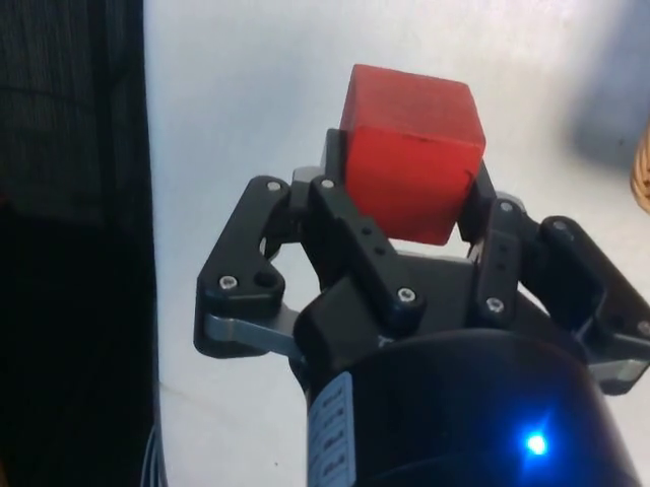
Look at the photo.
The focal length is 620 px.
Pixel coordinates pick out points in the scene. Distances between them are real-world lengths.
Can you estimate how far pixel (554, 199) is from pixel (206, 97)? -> 0.8 ft
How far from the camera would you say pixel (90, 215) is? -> 4.8 ft
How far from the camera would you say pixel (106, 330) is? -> 4.2 ft
